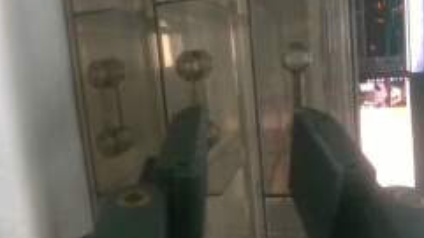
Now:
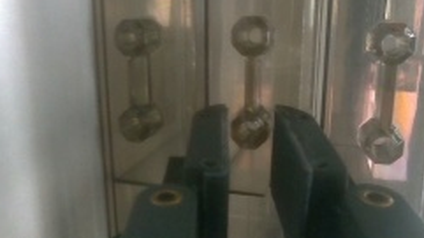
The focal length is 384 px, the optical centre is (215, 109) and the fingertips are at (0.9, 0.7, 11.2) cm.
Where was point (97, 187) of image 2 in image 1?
[84, 201]
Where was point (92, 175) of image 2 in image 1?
[79, 190]
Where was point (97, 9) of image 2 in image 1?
[74, 55]
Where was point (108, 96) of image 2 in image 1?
[87, 123]
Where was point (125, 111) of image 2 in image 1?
[101, 133]
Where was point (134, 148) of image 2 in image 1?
[111, 164]
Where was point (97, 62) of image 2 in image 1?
[77, 96]
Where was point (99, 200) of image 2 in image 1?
[87, 212]
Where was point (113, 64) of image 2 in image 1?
[89, 96]
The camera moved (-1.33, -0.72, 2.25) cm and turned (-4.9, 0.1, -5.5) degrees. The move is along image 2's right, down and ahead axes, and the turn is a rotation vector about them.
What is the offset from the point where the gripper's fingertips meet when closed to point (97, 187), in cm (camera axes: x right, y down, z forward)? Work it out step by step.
Same point in image 1: (84, 201)
Lens distortion: small
With the camera's turn undone = (84, 201) rotated by (4.9, -0.1, 5.5) degrees = (79, 154)
Disparity in y = 154 - 187 = -33 px
Pixels from centre = 154 - 109 = 45 px
Depth = (focal length * move down - pixels from centre * move ahead) / disparity = (384 * (-0.72) - 45 * 2.25) / (-33) = (-276.48 - 101.25) / (-33) = -377.73 / (-33) = 11.4 cm
Right of the camera = (x - centre x) * depth / focal length = (97 - 215) * 11.4 / 384 = -3.5 cm
Down from the camera = (y - centre y) * depth / focal length = (187 - 109) * 11.4 / 384 = 2.3 cm
From the fingertips = (right, down, depth) - fingertips = (-3.5, 2.3, 11.4) - (0.9, 0.7, 11.2) = (-4.4, 1.6, 0.2) cm
Would closing now pinch that exact spot? maybe
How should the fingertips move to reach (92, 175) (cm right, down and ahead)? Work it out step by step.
Same point in image 1: (79, 190)
Lens distortion: small
With the camera's turn undone = (79, 190) rotated by (4.9, -0.1, 5.5) degrees = (74, 143)
Disparity in y = 143 - 175 = -32 px
Pixels from centre = 143 - 109 = 34 px
Depth = (focal length * move down - pixels from centre * move ahead) / disparity = (384 * (-0.72) - 34 * 2.25) / (-32) = (-276.48 - 76.5) / (-32) = -352.98 / (-32) = 11.0 cm
Right of the camera = (x - centre x) * depth / focal length = (92 - 215) * 11.0 / 384 = -3.5 cm
Down from the camera = (y - centre y) * depth / focal length = (175 - 109) * 11.0 / 384 = 1.9 cm
From the fingertips = (right, down, depth) - fingertips = (-3.5, 1.9, 11.0) - (0.9, 0.7, 11.2) = (-4.4, 1.2, -0.2) cm
Would closing now pinch that exact spot? maybe
